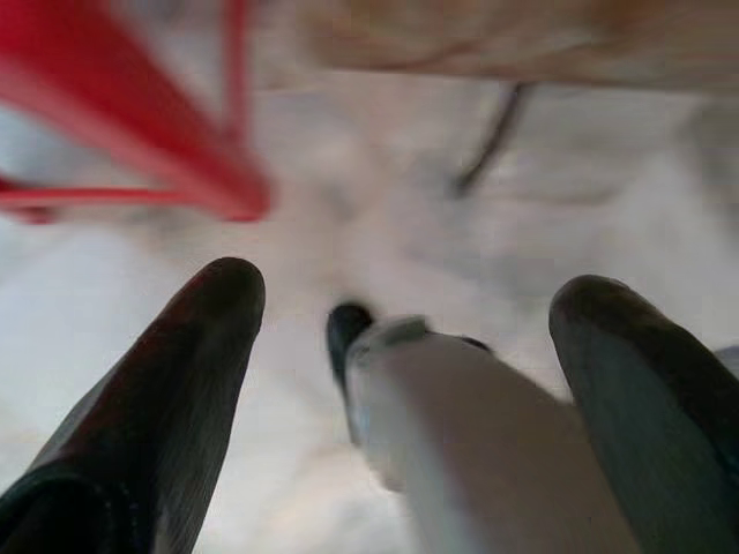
Q: Need depth of the spot at pixel (169, 320) from the camera. Answer in a sentence.
A: The camera sees the spot at pixel (169, 320) at a depth of 75 millimeters.
Q: Find the real distance, not the image one, between the spot at pixel (696, 124) and the spot at pixel (293, 330). Answer in a sentence.
A: The actual distance between the spot at pixel (696, 124) and the spot at pixel (293, 330) is close to 786 millimeters.
Q: Camera distance of the spot at pixel (576, 364)? Answer in a sentence.
A: The spot at pixel (576, 364) has a depth from the camera of 93 millimeters.
